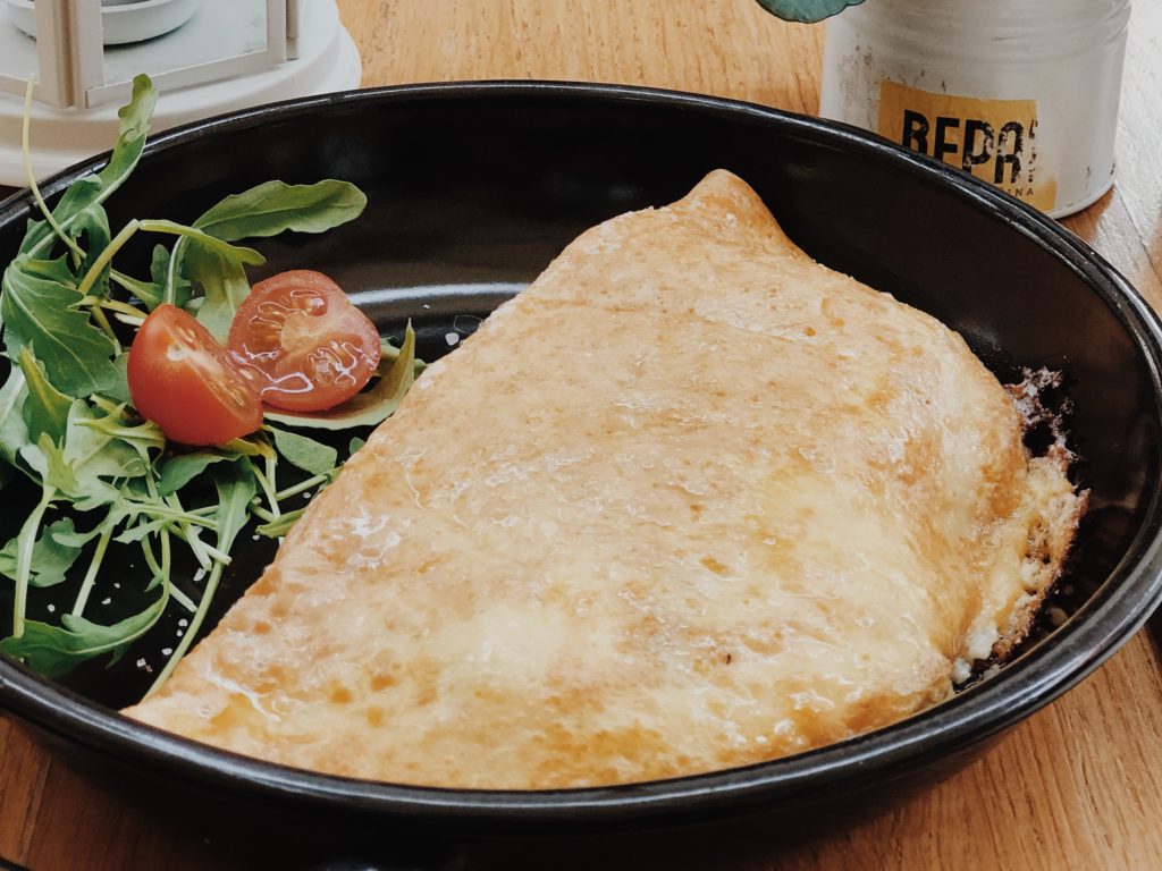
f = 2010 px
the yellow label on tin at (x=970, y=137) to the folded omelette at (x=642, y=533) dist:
8 inches
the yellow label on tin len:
2 inches
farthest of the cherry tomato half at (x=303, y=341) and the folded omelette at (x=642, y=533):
the cherry tomato half
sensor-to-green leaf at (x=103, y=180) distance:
18 inches
